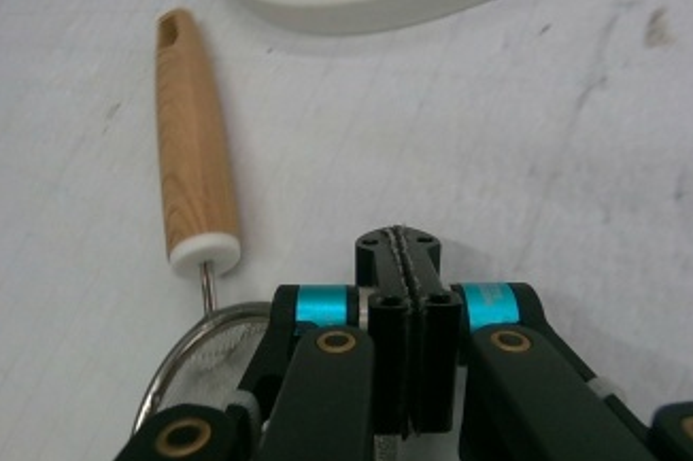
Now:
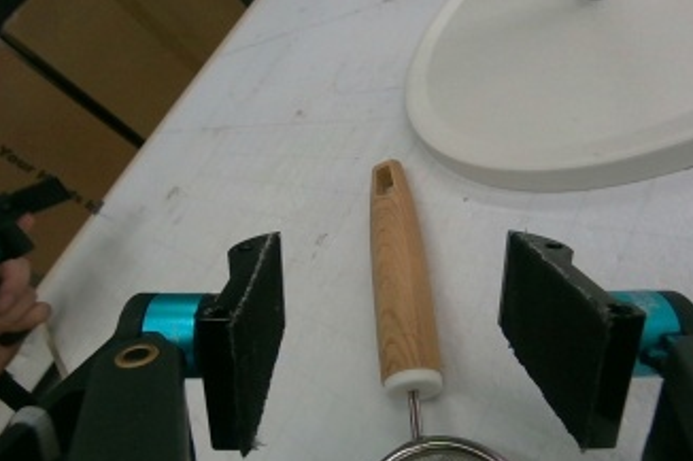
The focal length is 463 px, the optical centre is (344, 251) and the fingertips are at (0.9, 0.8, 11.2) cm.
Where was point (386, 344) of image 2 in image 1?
[169, 214]
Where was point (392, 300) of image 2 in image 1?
[174, 163]
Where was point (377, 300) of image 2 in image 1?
[161, 167]
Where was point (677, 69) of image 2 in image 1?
out of view
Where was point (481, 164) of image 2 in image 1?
[287, 3]
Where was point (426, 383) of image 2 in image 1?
[218, 250]
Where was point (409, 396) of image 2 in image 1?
[200, 270]
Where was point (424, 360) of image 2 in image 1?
[212, 223]
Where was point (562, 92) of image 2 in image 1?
out of view
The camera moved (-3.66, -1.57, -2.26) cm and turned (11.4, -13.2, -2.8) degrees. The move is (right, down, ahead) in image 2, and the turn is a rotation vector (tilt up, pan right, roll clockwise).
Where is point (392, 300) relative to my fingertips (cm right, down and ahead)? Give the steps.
Match in image 1: (174, 163)
Lens distortion: small
Corrected for the turn = (174, 163) rotated by (-11.4, 13.2, 2.8) degrees = (292, 254)
Shift in x = 292 - 392 = -100 px
Pixels from centre = 292 - 344 = -52 px
Depth = (focal length * move right - pixels from centre * move ahead) / shift = (463 * (-3.66) - (-52) * (-2.26)) / (-100) = (-1694.58 - 117.52) / (-100) = -1812.1 / (-100) = 18.1 cm
Right of the camera = (x - centre x) * depth / focal length = (392 - 344) * 18.1 / 463 = 1.9 cm
Down from the camera = (y - centre y) * depth / focal length = (300 - 251) * 18.1 / 463 = 1.9 cm
Offset = (right, down, depth) - fingertips = (1.9, 1.9, 18.1) - (0.9, 0.8, 11.2) = (1.0, 1.1, 6.9) cm
Between the fingers? no
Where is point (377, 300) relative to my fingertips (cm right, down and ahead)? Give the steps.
Match in image 1: (161, 167)
Lens distortion: small
Corrected for the turn = (161, 167) rotated by (-11.4, 13.2, 2.8) degrees = (280, 257)
Shift in x = 280 - 377 = -97 px
Pixels from centre = 280 - 344 = -64 px
Depth = (focal length * move right - pixels from centre * move ahead) / shift = (463 * (-3.66) - (-64) * (-2.26)) / (-97) = (-1694.58 - 144.64) / (-97) = -1839.22 / (-97) = 19.0 cm
Right of the camera = (x - centre x) * depth / focal length = (377 - 344) * 19.0 / 463 = 1.4 cm
Down from the camera = (y - centre y) * depth / focal length = (300 - 251) * 19.0 / 463 = 2.0 cm
Offset = (right, down, depth) - fingertips = (1.4, 2.0, 19.0) - (0.9, 0.8, 11.2) = (0.5, 1.2, 7.8) cm
Between the fingers? no
